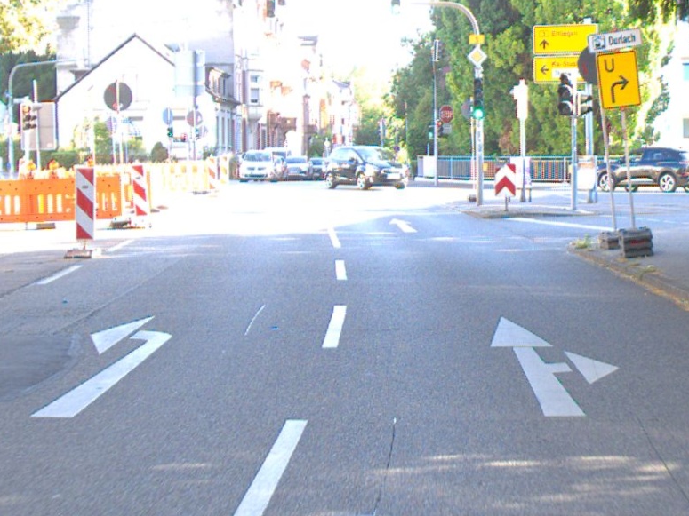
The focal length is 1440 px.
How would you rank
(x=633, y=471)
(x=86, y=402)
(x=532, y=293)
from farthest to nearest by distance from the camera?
(x=532, y=293)
(x=86, y=402)
(x=633, y=471)

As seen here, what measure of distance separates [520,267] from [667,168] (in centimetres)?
3692

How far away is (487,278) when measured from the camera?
15.3 metres

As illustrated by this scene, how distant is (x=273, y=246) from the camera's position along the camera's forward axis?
2014 cm

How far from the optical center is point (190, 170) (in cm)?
5127

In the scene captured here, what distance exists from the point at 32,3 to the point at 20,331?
867 inches

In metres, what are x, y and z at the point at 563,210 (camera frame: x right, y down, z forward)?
(4.53, -0.92, 29.53)

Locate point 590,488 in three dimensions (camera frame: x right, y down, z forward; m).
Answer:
(1.07, 0.96, 6.24)

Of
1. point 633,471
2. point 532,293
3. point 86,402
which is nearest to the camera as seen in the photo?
point 633,471

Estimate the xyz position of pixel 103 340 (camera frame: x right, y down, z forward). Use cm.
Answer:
(-177, 57, 1091)

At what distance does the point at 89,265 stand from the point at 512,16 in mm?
49600

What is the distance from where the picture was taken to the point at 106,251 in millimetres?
20097

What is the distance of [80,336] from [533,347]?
136 inches

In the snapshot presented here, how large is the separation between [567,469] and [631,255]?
11.6 metres

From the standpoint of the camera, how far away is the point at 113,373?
9392mm

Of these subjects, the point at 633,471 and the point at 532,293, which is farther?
the point at 532,293

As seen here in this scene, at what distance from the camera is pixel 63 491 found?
21.0 feet

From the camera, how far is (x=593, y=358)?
9894 mm

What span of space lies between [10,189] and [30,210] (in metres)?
0.61

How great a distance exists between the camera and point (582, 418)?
25.5 feet

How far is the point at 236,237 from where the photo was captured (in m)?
22.2
